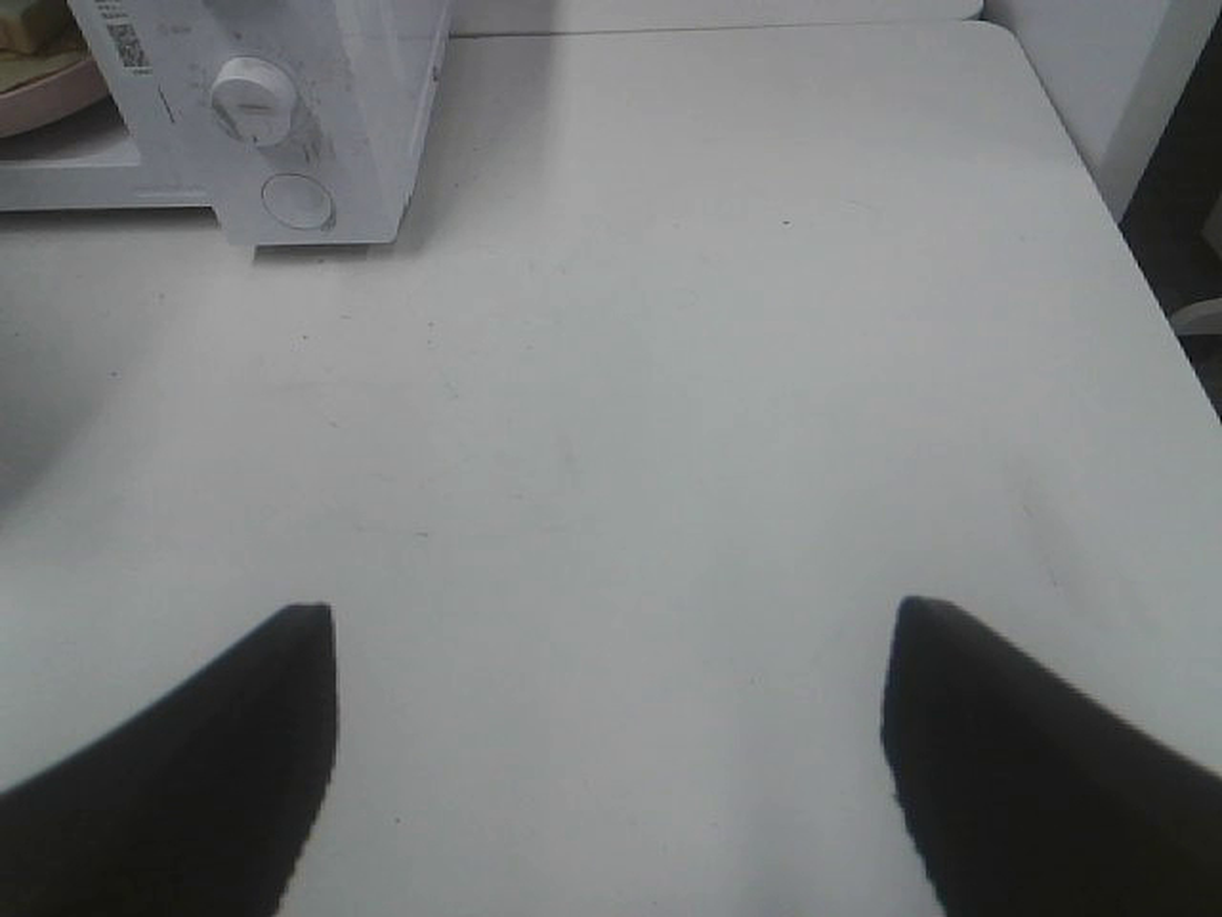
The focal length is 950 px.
I'm curious how wide the round button near x=298, y=201 is.
[A] 4cm
[B] 2cm
A
